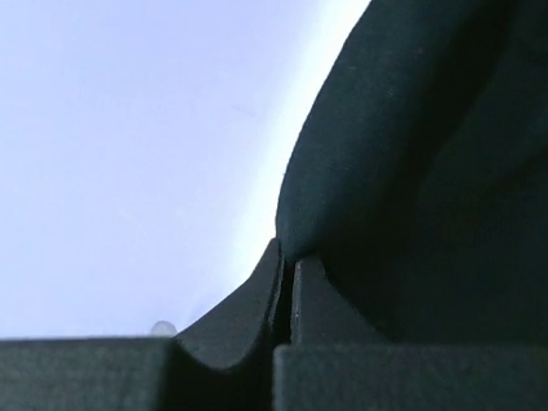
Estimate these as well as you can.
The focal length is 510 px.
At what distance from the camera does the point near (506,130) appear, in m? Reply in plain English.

About 0.216 m.

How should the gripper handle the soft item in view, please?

Pinch a fold and lift gently.

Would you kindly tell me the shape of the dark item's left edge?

Smoothly curved.

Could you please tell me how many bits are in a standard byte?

Eight bits.

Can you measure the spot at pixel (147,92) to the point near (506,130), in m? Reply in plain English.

Around 0.298 m, point to point.

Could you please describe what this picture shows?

A close-up from a gripper's camera shows its dark jaws at the bottom, with a large piece of dark fabric on the right against a pale, bluish-white surface.

